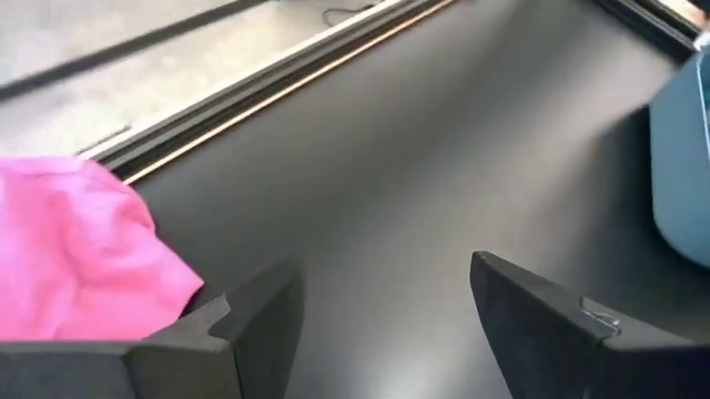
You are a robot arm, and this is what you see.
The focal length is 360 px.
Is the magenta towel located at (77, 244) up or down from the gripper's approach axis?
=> Down.
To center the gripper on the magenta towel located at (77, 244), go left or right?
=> Left.
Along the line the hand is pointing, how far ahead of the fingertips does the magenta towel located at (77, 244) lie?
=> About 9.8 centimetres.
